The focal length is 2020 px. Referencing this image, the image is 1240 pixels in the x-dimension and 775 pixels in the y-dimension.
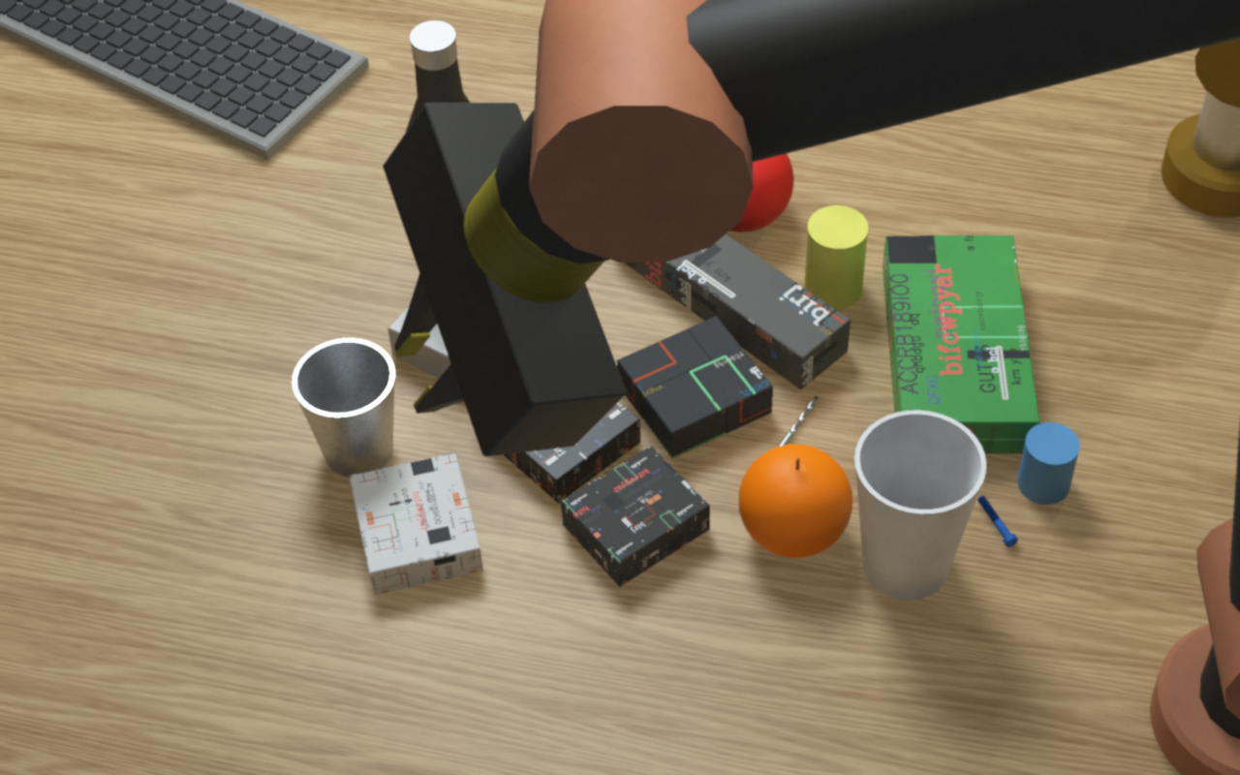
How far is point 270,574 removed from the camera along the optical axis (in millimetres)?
1344

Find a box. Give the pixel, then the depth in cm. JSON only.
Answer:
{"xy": [960, 335], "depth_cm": 141.4}

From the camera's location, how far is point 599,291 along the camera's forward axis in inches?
59.05

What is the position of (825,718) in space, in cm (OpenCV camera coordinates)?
(12.9, 20.7, 126.3)

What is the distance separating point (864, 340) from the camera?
4.794ft

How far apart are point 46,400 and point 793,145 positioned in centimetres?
80.6

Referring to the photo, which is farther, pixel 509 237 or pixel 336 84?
pixel 336 84

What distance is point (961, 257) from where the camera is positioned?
146.2 centimetres

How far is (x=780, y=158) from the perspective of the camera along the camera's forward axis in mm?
1495

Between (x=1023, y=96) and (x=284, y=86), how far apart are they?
59.6 centimetres

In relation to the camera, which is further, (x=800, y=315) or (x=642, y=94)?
(x=800, y=315)

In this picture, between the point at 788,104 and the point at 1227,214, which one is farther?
the point at 1227,214

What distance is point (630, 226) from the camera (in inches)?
32.06

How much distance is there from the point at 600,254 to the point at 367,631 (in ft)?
1.817

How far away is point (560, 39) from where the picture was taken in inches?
31.97

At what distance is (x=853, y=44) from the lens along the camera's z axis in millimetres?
780

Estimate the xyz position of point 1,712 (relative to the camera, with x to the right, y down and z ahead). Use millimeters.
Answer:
(-393, 207, 1282)

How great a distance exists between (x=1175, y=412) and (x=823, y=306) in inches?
10.08
